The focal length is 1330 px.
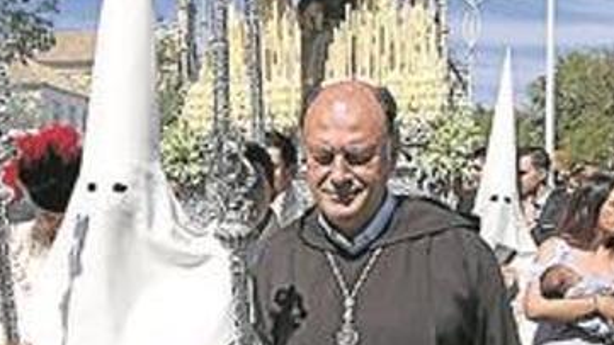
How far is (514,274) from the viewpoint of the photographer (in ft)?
24.6

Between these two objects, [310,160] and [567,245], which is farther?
[567,245]

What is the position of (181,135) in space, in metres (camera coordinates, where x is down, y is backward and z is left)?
(-0.39, -13.90, 1.32)

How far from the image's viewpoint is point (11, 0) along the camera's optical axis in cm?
1968

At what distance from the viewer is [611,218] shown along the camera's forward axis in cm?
590

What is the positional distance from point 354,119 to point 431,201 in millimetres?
439

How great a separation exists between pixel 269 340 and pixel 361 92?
2.22 ft

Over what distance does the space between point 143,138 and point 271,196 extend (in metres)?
3.59

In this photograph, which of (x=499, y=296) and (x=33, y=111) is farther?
(x=33, y=111)

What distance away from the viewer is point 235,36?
1697cm

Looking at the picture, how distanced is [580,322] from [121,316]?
260cm

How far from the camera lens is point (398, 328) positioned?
311 cm

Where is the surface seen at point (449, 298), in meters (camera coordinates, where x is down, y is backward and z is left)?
(0.30, -3.14, -0.34)

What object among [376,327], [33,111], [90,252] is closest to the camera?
[376,327]

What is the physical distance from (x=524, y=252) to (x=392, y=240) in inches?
204

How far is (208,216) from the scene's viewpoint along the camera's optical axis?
4848 millimetres

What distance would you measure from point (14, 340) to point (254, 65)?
5.84 ft

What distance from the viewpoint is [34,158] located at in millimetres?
4288

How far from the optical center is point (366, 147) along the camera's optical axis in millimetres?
3138

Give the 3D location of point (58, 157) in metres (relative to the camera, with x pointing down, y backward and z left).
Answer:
(-0.05, -4.30, 0.81)

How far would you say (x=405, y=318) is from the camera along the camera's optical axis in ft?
10.2

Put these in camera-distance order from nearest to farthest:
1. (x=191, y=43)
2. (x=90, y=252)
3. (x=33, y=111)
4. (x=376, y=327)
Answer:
(x=376, y=327), (x=90, y=252), (x=33, y=111), (x=191, y=43)

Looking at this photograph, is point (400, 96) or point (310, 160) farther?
point (400, 96)
